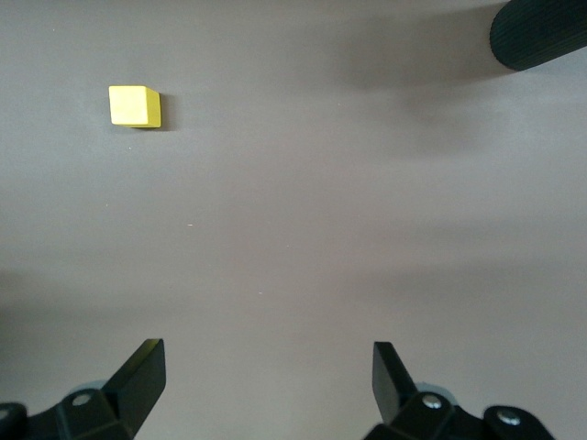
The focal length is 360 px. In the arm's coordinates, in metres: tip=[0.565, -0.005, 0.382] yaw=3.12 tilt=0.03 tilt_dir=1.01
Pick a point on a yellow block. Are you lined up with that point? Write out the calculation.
Yellow block: pixel (135, 104)
Where the gripper would land: (290, 225)
Offset right in the image ≈ -0.202 m
Offset up in the image ≈ 0.171 m
Image right, in the arm's axes = (cos(yaw), sin(yaw)) = (cos(3.12), sin(3.12)) = (-1.000, 0.022)
Image up, in the arm's axes = (-sin(yaw), cos(yaw)) = (-0.022, -1.000)
Move = offset right * image right + offset up * image up = -0.202 * (-1.000, 0.022) + 0.171 * (-0.022, -1.000) = (0.198, -0.175) m
Goal = tip + move = (0.565, -0.005) + (0.198, -0.175) = (0.763, -0.180) m
Length of the move = sqrt(0.198^2 + (-0.175)^2) = 0.264 m
Lined up (within 0.02 m)? 0.264 >= 0.02, so no
